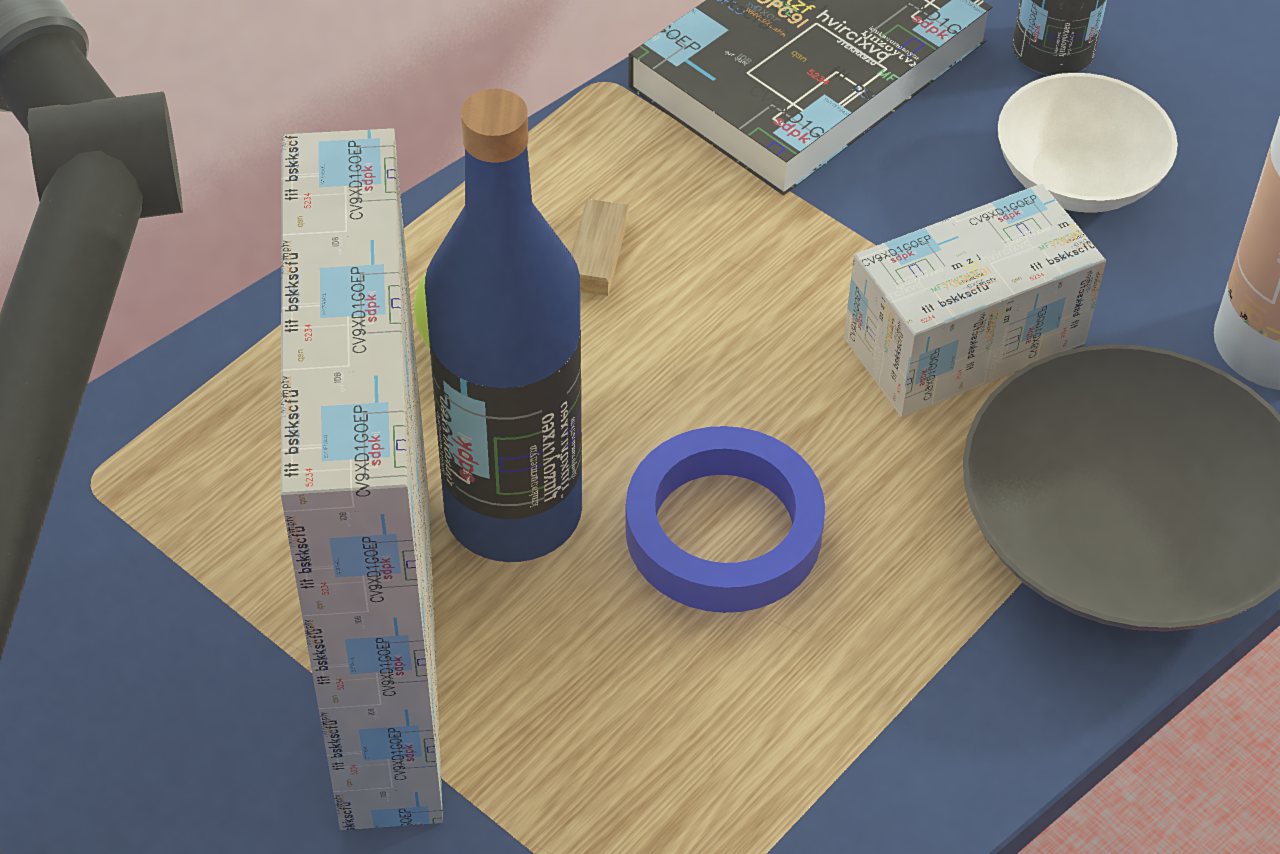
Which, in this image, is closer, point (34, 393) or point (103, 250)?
point (34, 393)

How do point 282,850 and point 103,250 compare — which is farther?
point 282,850

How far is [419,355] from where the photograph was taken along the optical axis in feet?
4.531

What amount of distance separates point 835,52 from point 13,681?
2.073 feet

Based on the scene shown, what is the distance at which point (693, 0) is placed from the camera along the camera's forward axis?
2.090m

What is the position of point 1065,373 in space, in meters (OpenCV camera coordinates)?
(0.237, -0.030, 1.337)

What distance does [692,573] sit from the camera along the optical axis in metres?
1.261

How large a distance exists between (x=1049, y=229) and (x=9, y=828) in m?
0.646

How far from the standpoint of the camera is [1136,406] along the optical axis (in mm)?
1343

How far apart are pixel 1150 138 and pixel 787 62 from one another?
0.228 metres

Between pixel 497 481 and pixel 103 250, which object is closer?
pixel 103 250

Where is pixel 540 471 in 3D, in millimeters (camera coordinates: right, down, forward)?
(-51, 23, 1235)

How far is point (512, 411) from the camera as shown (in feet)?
3.903

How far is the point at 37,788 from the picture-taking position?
1.205m

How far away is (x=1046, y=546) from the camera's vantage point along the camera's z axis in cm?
129.8

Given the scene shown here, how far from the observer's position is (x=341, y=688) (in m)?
1.088

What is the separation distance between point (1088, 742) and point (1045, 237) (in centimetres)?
29.2
